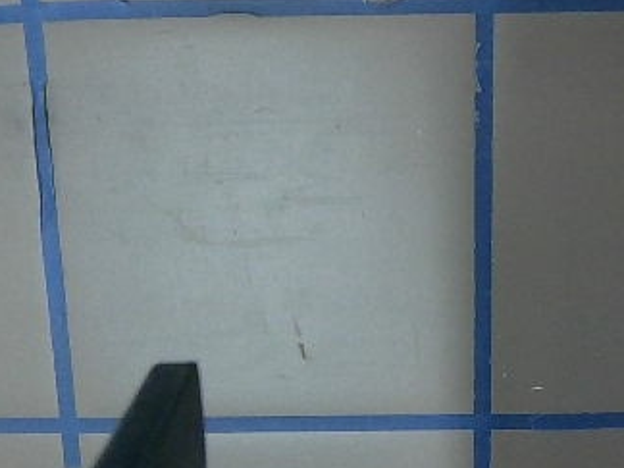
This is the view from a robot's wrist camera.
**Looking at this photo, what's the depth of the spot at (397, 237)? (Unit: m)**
0.503 meters

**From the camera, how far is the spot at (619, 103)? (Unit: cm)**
46.7 centimeters

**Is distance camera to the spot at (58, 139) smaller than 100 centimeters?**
Yes

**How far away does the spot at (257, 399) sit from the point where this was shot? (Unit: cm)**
54.1 centimeters

